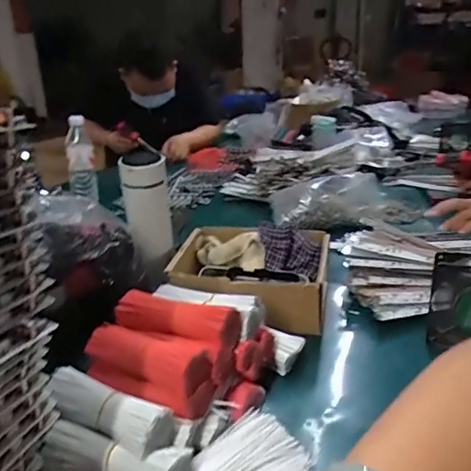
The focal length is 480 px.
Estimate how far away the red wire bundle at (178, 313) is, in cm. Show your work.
Edges: (116, 306), (240, 330)
Physical size ~ 14.4 cm
Size in the image = sqrt((240 - 116)**2 + (330 - 306)**2) = 126 px
Distance = focal length * physical size / size in the image = 480 * 14.4 / 126 = 54.9 cm
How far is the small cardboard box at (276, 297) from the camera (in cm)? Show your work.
Edges: (166, 272), (326, 281)
Physical size ~ 23.7 cm
Size in the image = sqrt((326 - 166)**2 + (281 - 272)**2) = 160 px
Distance = focal length * physical size / size in the image = 480 * 23.7 / 160 = 71.1 cm
